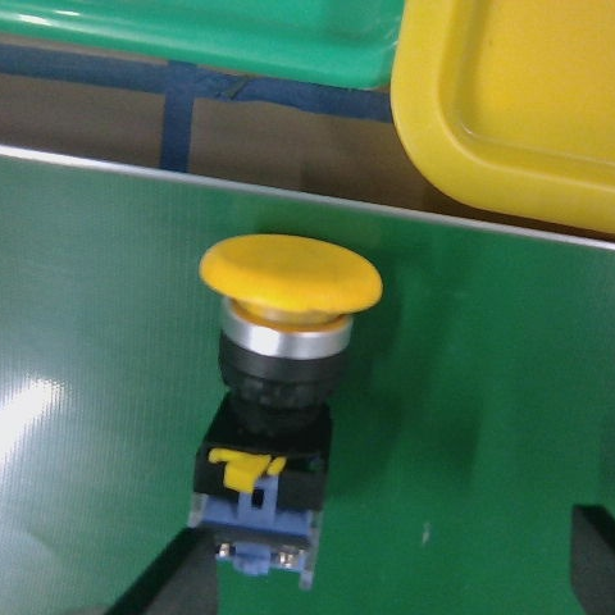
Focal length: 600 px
The end effector points straight at the yellow-capped button at x=286, y=278 after shifting 24 millimeters to the left and 67 millimeters up.
